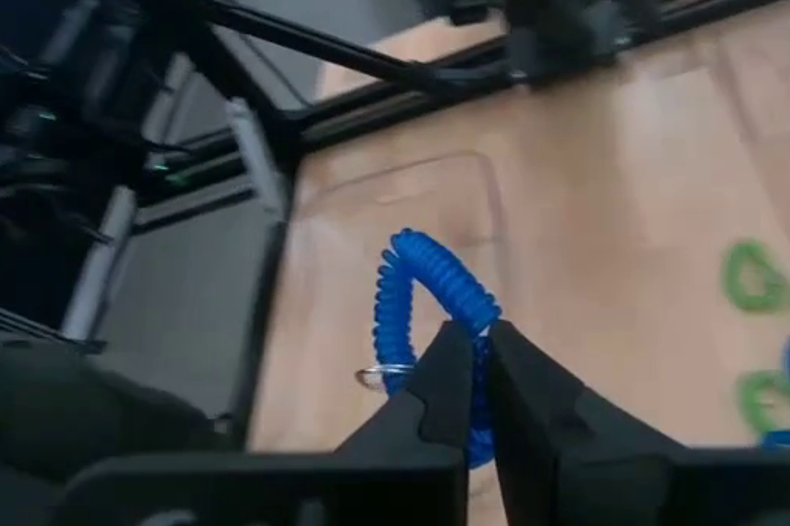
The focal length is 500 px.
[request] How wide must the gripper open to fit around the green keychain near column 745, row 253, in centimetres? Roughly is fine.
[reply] 4 centimetres
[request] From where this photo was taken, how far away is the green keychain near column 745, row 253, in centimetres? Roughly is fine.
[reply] 37 centimetres
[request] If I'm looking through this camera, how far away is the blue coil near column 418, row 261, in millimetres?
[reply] 123 millimetres
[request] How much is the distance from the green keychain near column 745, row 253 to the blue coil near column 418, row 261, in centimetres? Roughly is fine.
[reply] 34 centimetres
